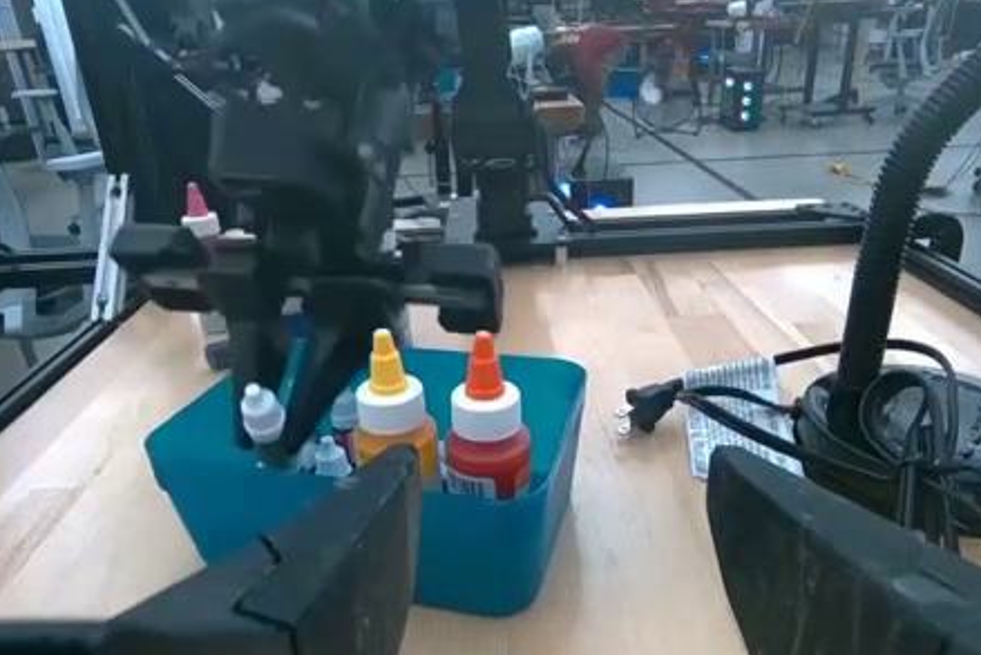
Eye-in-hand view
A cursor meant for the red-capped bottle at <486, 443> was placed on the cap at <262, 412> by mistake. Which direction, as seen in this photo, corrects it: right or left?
Right
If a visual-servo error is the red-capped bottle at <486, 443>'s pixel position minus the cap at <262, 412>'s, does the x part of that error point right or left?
Right
